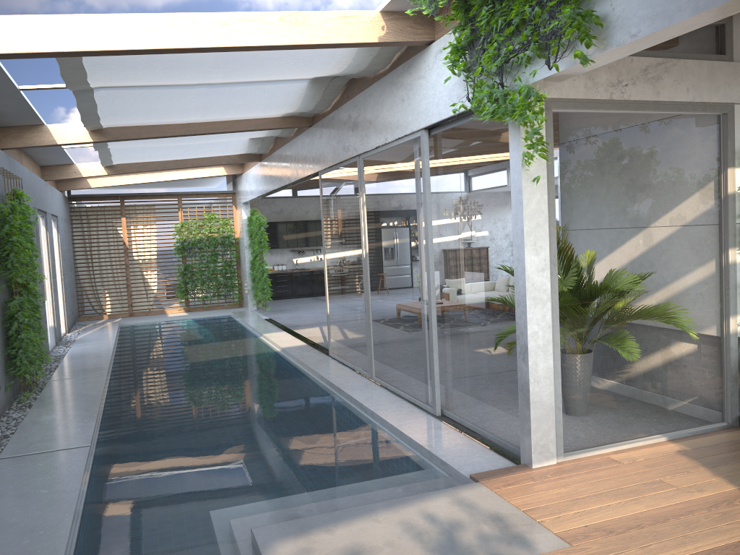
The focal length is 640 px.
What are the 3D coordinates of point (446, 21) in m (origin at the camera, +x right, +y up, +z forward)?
(0.60, 2.00, 5.01)

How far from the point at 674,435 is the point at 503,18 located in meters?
3.47

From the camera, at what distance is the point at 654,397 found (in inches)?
200

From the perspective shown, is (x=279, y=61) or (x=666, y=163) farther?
(x=279, y=61)

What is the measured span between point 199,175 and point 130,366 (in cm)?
678

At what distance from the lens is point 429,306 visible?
6.11 meters

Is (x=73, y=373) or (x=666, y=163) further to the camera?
(x=73, y=373)

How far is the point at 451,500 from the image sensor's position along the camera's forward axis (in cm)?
418

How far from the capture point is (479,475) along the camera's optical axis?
180 inches

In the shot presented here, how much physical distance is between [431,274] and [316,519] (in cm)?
273

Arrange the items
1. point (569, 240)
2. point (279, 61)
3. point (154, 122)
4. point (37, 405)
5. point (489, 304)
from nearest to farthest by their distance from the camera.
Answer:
point (569, 240), point (489, 304), point (279, 61), point (37, 405), point (154, 122)

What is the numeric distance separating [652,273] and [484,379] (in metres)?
1.58

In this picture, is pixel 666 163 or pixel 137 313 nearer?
pixel 666 163

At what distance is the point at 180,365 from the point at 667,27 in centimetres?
831

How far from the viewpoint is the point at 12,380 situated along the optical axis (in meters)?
7.28

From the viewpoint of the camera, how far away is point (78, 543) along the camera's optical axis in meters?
4.02

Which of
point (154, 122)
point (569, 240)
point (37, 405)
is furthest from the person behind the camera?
point (154, 122)

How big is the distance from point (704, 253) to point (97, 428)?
5.94 m

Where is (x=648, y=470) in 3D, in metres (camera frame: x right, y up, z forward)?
(1.95, -1.35, 4.48)

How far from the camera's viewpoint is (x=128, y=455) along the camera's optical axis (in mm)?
5674

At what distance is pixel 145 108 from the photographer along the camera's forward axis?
25.0 ft

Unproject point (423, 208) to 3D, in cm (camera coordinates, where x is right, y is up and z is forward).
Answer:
(51, 65, 608)

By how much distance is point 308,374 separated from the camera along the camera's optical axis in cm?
863
